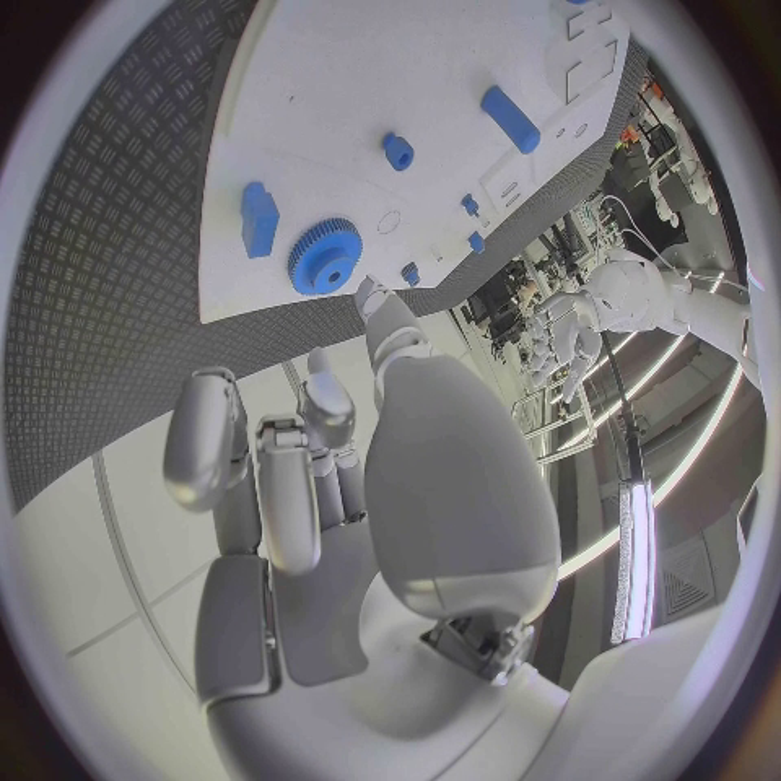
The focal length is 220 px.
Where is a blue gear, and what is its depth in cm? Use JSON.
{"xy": [324, 259], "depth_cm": 13.5}
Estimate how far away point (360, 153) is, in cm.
9.6
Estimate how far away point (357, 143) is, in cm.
9.0
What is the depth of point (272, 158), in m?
0.074
